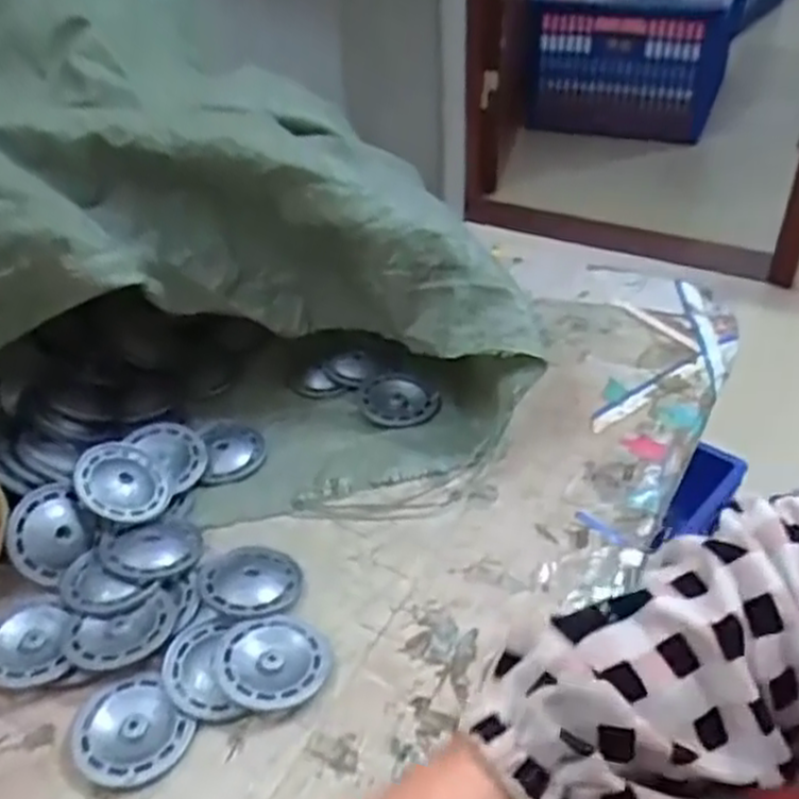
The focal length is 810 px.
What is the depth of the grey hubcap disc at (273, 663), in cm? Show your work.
Edges: (214, 663), (331, 663)
Real size: about 6.0 cm
Size in pixels = 331 - 214 = 117 px
Depth = focal length * real size / size in pixels = 810 * 6.0 / 117 = 41.5 cm
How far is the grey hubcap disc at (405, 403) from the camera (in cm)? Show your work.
Edges: (359, 401), (441, 401)
Real size: about 5.8 cm
Size in pixels = 441 - 359 = 82 px
Depth = focal length * real size / size in pixels = 810 * 5.8 / 82 = 57.3 cm
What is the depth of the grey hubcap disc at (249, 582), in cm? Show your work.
Edges: (197, 582), (301, 582)
Real size: about 5.8 cm
Size in pixels = 301 - 197 = 104 px
Depth = focal length * real size / size in pixels = 810 * 5.8 / 104 = 45.2 cm
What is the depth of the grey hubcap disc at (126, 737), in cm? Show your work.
Edges: (79, 771), (170, 699)
Real size: about 5.6 cm
Size in pixels = sqrt((170 - 79)^2 + (771 - 699)^2) = 116 px
Depth = focal length * real size / size in pixels = 810 * 5.6 / 116 = 39.1 cm
